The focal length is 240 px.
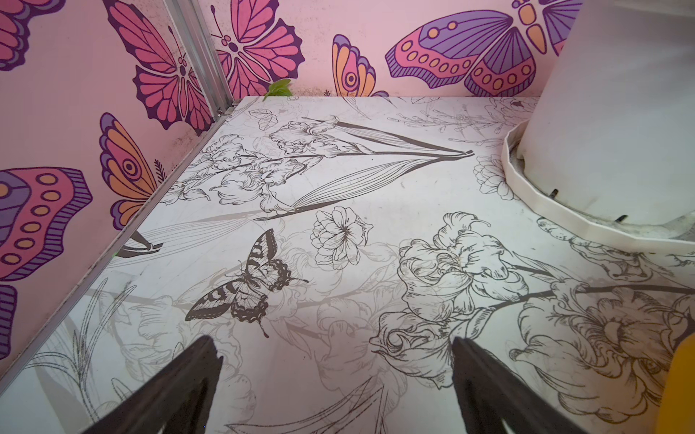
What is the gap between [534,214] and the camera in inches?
8.53

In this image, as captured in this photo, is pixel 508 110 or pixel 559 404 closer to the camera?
pixel 559 404

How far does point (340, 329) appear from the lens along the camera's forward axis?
170 millimetres

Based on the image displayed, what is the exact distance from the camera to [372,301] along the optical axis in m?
0.180

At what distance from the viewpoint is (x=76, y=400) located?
15.5cm

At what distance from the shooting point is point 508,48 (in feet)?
1.112

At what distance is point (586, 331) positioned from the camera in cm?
15.6

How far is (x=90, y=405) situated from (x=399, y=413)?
0.191m

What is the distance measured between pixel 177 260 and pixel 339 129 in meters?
0.236

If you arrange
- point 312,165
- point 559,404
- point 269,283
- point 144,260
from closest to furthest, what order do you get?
point 559,404, point 269,283, point 144,260, point 312,165

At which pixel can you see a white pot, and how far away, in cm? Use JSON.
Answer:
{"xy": [619, 113], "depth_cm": 15.8}

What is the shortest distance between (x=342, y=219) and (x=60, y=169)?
289mm

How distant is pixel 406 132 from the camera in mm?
315

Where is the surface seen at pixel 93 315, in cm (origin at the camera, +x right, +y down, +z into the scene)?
(-19.1, 7.6, 19.1)

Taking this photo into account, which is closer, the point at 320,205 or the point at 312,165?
the point at 320,205

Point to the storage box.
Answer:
(681, 387)

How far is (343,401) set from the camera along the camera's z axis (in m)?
0.144

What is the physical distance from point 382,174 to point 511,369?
0.185 meters

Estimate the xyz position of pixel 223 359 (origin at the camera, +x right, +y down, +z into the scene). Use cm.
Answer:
(-7.7, 9.2, 16.4)
